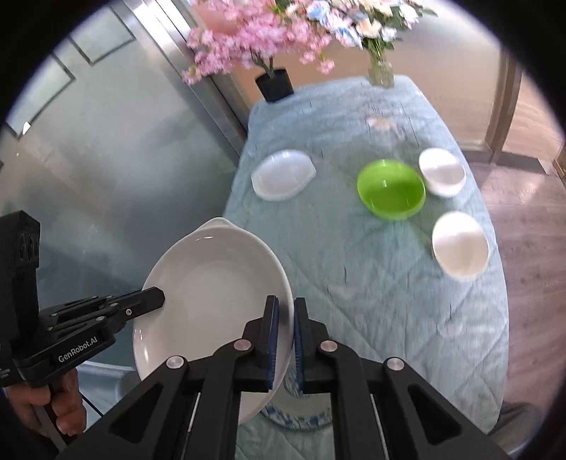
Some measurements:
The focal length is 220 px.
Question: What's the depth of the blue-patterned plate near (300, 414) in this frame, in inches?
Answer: Around 10.8 inches.

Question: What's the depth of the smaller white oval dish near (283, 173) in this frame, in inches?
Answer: Around 19.9 inches.

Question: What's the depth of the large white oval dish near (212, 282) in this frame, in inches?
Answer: Around 5.9 inches.

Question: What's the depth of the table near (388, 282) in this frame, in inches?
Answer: Around 12.8 inches.

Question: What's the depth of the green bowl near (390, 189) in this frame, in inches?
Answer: Around 14.9 inches.

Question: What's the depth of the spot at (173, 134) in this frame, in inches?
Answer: Around 28.9 inches.

